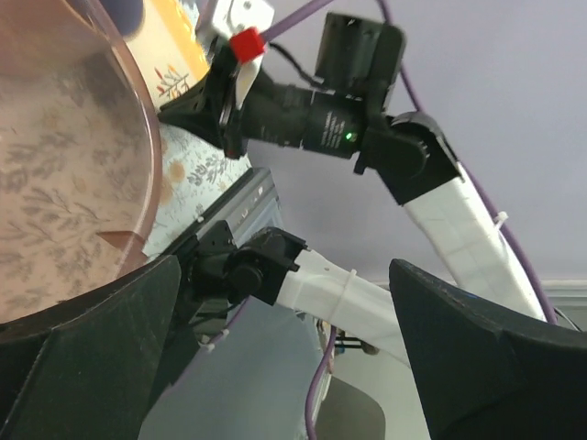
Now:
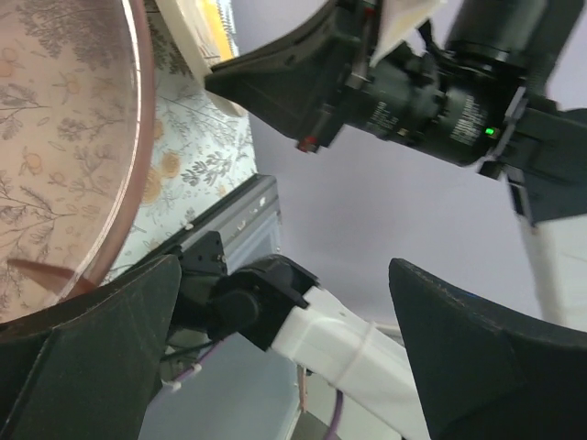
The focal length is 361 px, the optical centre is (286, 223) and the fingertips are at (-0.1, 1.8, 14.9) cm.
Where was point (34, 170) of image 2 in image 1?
[81, 190]
